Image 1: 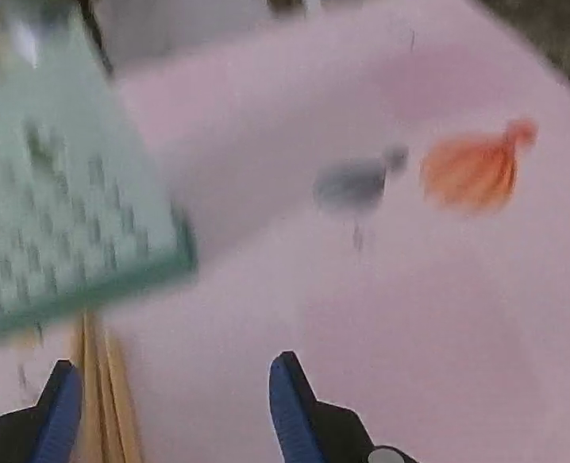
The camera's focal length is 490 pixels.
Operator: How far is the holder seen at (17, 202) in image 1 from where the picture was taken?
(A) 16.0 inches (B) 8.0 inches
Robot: B
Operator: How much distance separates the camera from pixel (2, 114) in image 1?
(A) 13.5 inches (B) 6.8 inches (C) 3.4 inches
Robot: B
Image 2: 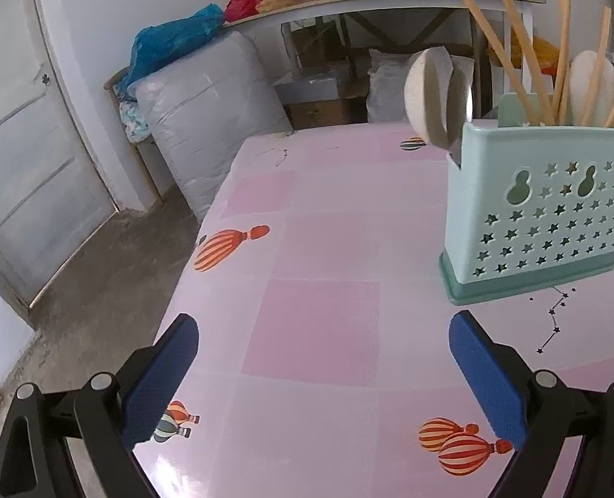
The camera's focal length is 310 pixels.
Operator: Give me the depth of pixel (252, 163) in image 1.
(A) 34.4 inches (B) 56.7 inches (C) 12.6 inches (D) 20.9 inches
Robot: C
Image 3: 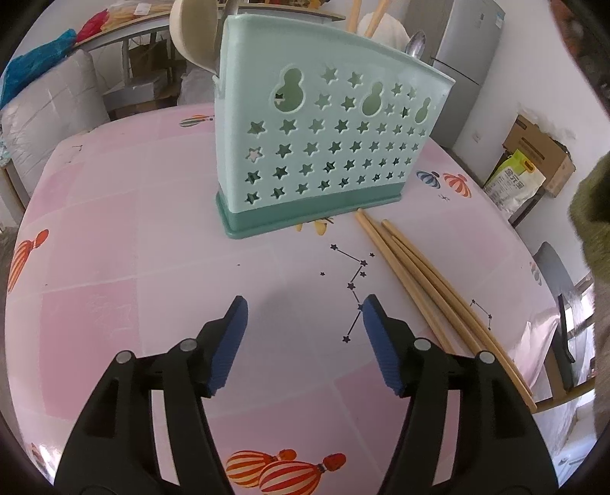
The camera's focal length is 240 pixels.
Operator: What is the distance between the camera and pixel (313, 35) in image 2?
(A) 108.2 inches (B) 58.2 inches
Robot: B
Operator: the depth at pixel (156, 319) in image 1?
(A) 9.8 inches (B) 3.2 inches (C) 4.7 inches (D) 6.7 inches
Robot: A
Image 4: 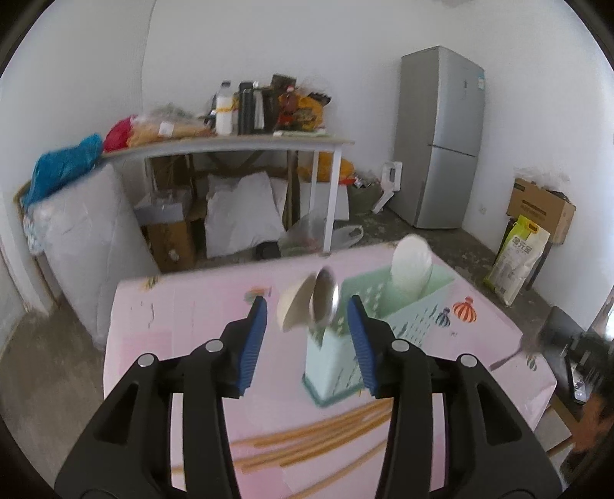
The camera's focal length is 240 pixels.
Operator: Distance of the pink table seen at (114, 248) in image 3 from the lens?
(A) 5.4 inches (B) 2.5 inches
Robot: A
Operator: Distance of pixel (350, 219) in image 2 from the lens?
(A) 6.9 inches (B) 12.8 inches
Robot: B
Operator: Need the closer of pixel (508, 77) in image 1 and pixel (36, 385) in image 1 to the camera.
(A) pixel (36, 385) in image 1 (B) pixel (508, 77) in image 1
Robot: A
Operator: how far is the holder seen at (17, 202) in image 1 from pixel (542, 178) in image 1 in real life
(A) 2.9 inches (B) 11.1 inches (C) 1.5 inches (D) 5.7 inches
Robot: B
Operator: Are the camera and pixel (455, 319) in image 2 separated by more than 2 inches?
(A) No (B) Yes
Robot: B
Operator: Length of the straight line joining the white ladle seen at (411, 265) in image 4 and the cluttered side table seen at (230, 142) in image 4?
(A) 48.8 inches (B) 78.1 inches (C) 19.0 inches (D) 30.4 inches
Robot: D
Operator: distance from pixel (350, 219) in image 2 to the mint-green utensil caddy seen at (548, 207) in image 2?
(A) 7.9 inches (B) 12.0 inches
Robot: A
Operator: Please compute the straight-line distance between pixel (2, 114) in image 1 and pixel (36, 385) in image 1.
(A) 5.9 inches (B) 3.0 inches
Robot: A
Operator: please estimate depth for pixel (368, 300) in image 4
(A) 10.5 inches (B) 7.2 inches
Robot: A
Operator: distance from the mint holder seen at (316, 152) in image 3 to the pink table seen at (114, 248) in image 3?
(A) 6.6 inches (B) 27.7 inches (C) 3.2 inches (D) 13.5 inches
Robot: A
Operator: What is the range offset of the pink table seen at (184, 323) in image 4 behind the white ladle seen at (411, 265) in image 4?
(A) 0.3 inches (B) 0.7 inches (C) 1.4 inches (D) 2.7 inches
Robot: D
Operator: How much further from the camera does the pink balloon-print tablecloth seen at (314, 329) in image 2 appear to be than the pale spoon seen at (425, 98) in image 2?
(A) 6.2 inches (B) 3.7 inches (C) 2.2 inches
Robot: B
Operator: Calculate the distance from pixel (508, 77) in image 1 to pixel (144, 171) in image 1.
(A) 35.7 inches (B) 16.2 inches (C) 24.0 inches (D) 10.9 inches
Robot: D
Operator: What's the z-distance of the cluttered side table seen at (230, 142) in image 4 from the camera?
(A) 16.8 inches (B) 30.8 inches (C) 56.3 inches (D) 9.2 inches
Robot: B
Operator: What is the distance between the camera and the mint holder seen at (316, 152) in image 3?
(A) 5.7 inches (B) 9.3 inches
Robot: A
